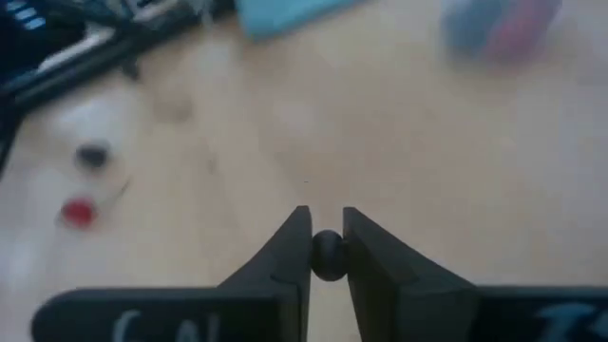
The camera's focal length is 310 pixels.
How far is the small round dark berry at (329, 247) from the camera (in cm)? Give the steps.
Real span ≈ 1.6 cm
Edge pixels: (329, 230), (329, 281)
Span in pixels = 281 - 230 = 51 px
Distance = focal length * real span / span in pixels = 310 * 1.6 / 51 = 9.7 cm
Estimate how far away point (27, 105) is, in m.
0.417
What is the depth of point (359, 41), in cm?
30.3
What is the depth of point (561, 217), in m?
0.154
